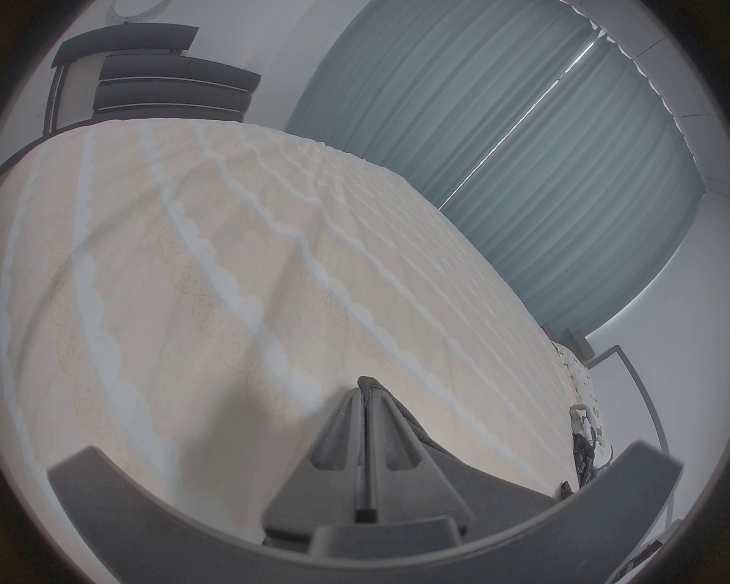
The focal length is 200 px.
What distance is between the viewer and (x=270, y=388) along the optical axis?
90 mm

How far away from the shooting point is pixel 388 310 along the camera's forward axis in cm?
18.6

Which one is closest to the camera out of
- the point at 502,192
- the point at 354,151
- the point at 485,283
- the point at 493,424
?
the point at 493,424

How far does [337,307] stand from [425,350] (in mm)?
97

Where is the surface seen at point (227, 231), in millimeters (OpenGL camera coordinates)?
(-106, 47, -130)

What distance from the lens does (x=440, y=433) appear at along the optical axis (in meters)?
0.13

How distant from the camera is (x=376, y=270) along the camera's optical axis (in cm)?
21.7

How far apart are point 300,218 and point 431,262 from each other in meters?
0.24

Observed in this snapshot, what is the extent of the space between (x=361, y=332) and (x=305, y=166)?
1.058ft

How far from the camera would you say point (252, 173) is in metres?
0.20

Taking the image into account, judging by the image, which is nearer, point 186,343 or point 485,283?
point 186,343

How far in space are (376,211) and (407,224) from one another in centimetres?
9.6

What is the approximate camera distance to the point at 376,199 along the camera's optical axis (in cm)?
41.2

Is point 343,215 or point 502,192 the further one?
point 502,192

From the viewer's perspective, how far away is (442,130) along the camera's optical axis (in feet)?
3.54

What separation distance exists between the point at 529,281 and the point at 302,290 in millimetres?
1698

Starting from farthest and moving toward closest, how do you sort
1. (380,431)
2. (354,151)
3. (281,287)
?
(354,151) → (281,287) → (380,431)

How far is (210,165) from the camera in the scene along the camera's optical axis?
0.16m

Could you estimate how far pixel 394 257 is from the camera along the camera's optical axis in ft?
0.87

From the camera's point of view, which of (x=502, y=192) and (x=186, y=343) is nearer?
(x=186, y=343)

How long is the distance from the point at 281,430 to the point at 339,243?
6.95 inches

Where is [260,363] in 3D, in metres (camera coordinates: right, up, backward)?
(-0.055, -0.038, -0.093)

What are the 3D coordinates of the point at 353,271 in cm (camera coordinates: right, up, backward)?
(-1.1, 2.1, -19.2)
